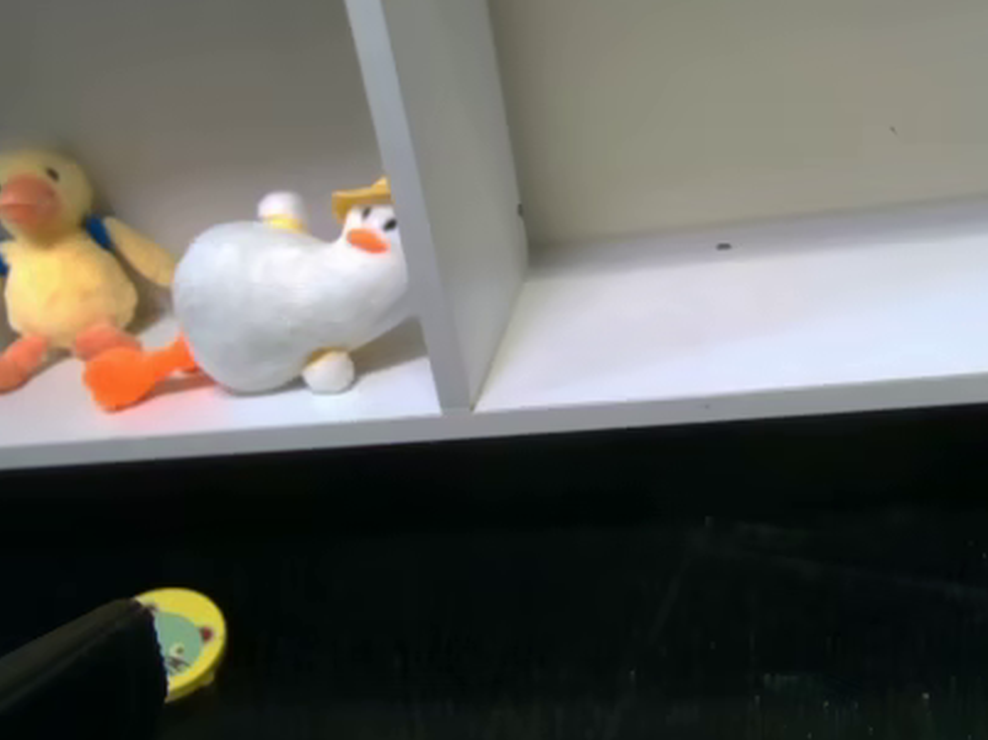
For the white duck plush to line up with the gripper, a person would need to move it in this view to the right.
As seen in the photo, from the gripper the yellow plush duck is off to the left.
